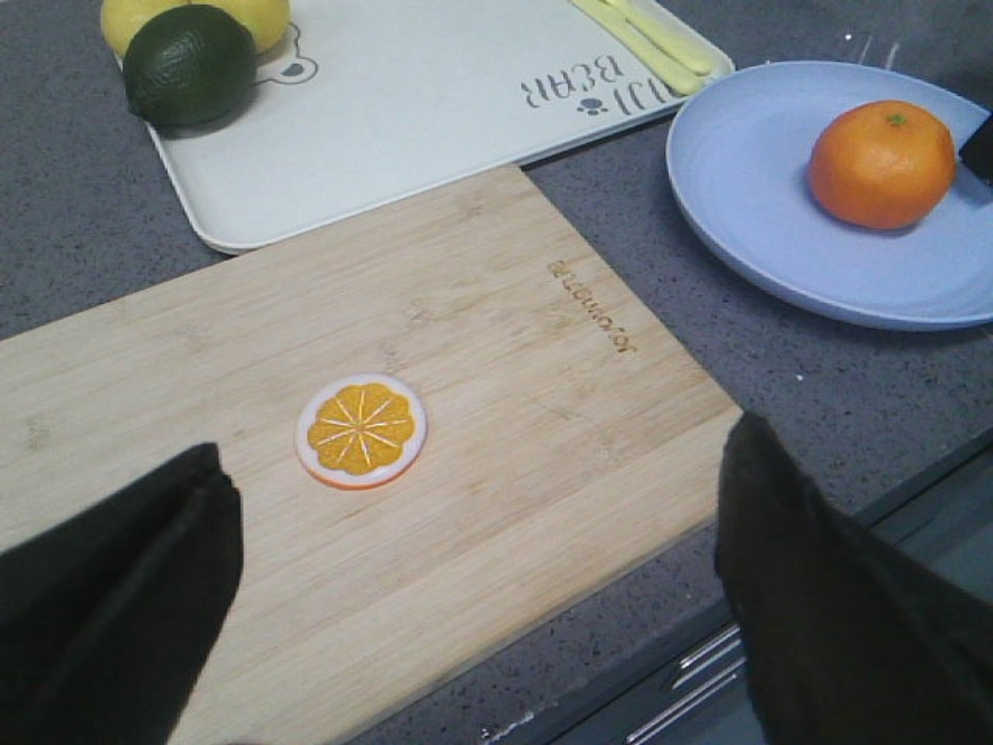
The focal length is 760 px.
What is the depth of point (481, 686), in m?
0.282
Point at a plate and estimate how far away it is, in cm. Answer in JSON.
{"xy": [742, 138], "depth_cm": 48.7}
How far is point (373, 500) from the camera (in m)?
0.319
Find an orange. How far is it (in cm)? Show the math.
Pixel: (880, 169)
Opposite edges: (881, 101), (881, 228)
Size in pixels = 228 - 101 = 127 px
Physical size: about 7.0 cm
Depth = focal length * physical size / size in pixels = 760 * 7.0 / 127 = 41.9 cm
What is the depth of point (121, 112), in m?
0.507
